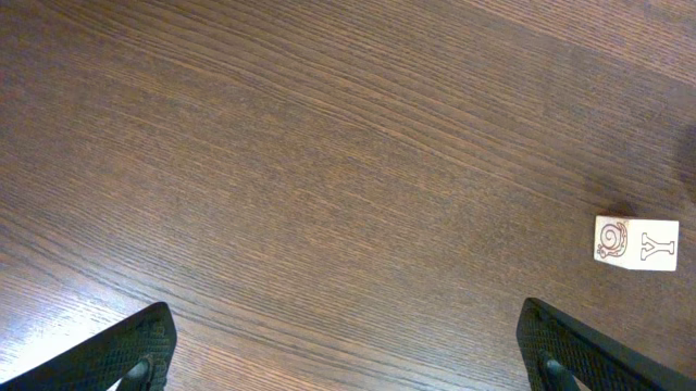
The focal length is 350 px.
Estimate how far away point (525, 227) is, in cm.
24.1
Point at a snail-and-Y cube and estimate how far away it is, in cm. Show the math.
Pixel: (636, 241)
Edges: (634, 270), (637, 219)
Apparent size = sqrt((637 - 634)^2 + (270 - 219)^2) = 51 px
Physical size ≈ 3.1 cm
Depth = focal length * physical size / apparent size = 350 * 3.1 / 51 = 21.3 cm
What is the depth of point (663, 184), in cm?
24.0
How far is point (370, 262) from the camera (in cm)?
24.2
